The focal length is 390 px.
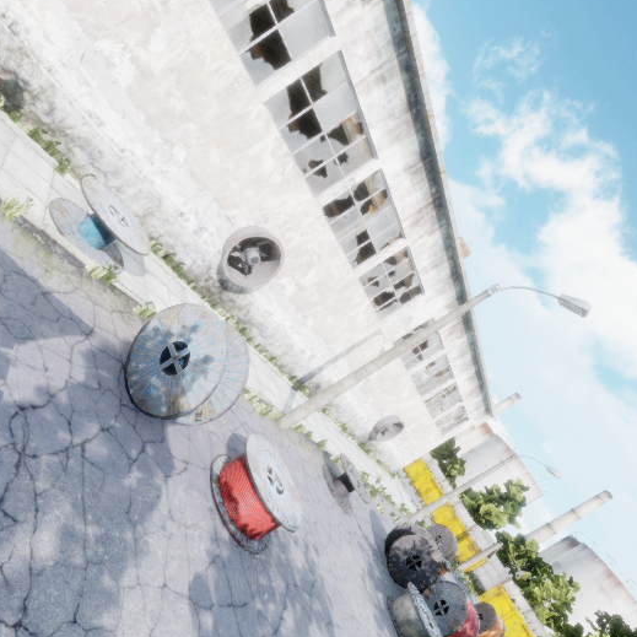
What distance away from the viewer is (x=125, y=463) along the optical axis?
19.4 feet

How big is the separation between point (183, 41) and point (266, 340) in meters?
11.3

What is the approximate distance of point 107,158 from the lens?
33.9 feet

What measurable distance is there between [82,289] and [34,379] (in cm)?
281

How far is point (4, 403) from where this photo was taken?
4621 millimetres

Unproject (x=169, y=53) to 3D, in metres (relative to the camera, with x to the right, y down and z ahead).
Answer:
(-3.66, -6.54, 9.36)

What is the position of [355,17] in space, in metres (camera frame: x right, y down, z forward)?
(1.00, -8.18, 10.43)

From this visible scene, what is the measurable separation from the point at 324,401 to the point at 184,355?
7.72 m

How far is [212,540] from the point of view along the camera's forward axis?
267 inches

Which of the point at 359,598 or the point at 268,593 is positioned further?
the point at 359,598

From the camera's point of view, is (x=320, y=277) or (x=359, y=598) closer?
(x=359, y=598)

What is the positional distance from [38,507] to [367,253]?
129ft

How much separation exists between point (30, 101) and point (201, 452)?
357 inches

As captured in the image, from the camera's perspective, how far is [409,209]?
615 inches

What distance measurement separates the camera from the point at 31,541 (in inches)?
159

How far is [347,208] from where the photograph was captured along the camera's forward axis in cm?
3607

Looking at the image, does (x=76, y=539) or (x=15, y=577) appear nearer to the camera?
(x=15, y=577)

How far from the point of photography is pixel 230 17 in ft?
38.3

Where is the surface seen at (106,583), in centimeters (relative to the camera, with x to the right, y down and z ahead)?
(-243, 303, 453)

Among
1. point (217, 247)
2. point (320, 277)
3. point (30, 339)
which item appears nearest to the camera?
point (30, 339)

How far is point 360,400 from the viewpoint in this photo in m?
24.0

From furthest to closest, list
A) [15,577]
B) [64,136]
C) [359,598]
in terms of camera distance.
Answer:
1. [359,598]
2. [64,136]
3. [15,577]

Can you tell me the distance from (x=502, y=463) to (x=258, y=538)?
84.5 feet
